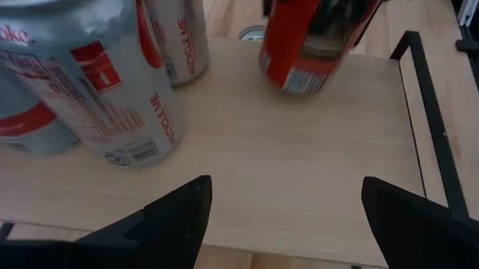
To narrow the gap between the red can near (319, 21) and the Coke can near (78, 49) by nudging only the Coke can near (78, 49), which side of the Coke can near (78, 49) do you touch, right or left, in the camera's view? left
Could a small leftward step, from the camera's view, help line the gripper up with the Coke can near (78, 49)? yes
